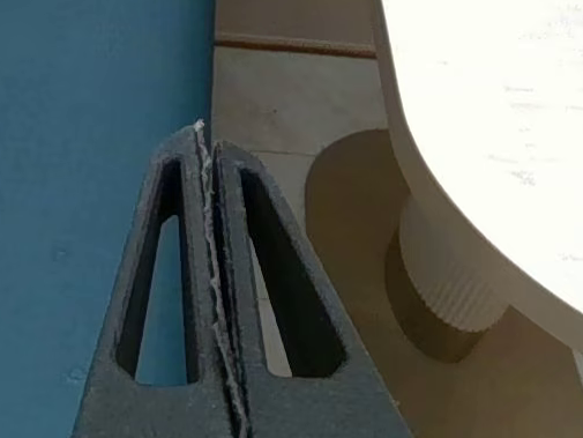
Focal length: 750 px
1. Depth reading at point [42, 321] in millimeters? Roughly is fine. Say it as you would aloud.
Five hundred forty-five millimetres
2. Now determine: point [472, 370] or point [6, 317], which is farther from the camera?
Point [472, 370]
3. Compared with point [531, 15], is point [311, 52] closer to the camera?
No
